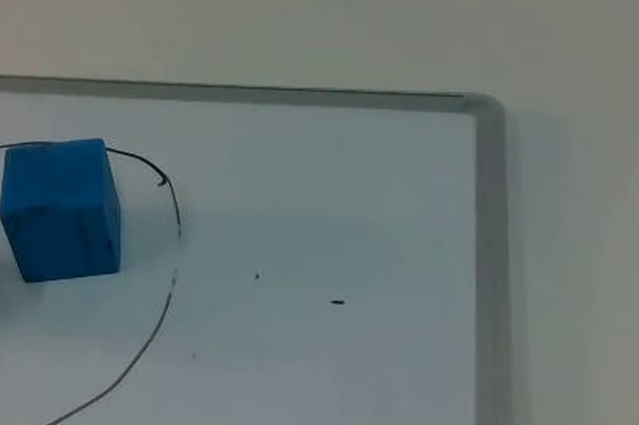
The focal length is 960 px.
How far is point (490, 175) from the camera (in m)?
0.54
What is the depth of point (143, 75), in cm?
61.7
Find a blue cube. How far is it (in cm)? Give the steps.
Position in the image: (59, 194)
Endpoints: (52, 143), (67, 278)
Size in the image = √((67 - 52)² + (278 - 143)²) = 136 px
Physical size ≈ 6.8 cm
Distance from the camera = focal length · physical size / size in the image = 960 · 6.8 / 136 = 48.0 cm
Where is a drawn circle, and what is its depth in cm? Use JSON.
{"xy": [140, 348], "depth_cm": 46.8}
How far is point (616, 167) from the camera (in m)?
0.54
